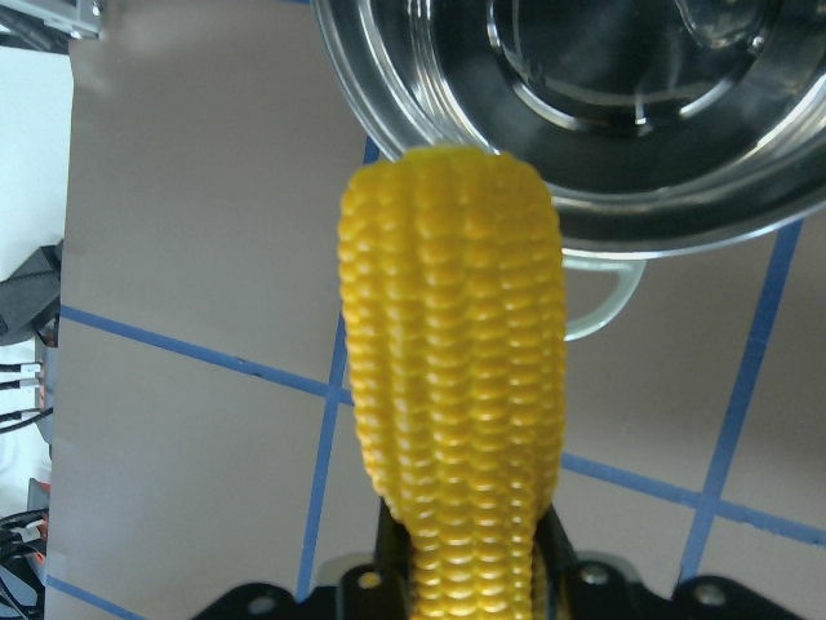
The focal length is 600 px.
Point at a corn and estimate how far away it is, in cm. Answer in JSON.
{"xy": [452, 246], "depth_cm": 12.2}
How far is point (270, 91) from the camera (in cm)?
38.2
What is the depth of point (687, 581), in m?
0.109
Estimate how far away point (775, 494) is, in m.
0.329
